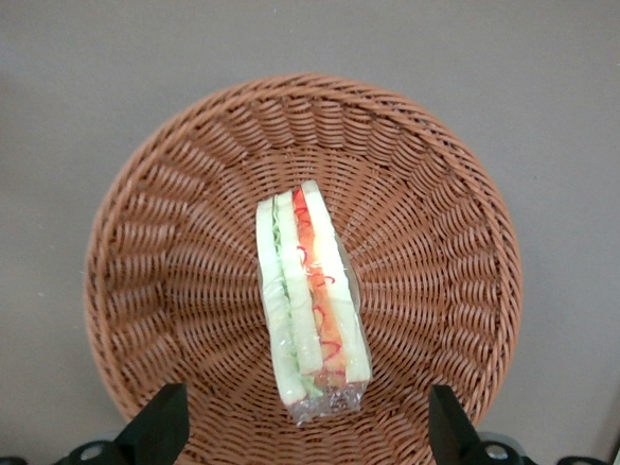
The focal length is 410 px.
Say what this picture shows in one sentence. A sandwich in clear wrapping lies in a brown woven basket on a grey surface, with two black gripper fingers at the bottom edge.
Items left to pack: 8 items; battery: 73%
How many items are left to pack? There are 8 items left to pack.
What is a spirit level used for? A spirit level is used to check whether a surface is perfectly horizontal or vertical.
depth of the triangular pale-bread sandwich seen at (312, 303)
Give it in cm. A rough figure will do. Reply in plain English. In this image, the depth of the triangular pale-bread sandwich seen at (312, 303) is roughly 22 centimetres.
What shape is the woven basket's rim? The basket's rim is round.
Looking through the gripper camera, what's the vertical distance between the gripper's aim line and the triangular pale-bread sandwich seen at (312, 303), in cm? A rough figure will do. Reply in plain English. To bring the jaws onto the triangular pale-bread sandwich seen at (312, 303) vertically in the wrist view, the gripper should travel 2 centimetres up.
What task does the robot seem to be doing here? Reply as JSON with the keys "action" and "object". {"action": "picking up or placing", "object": "wrapped sandwich"}
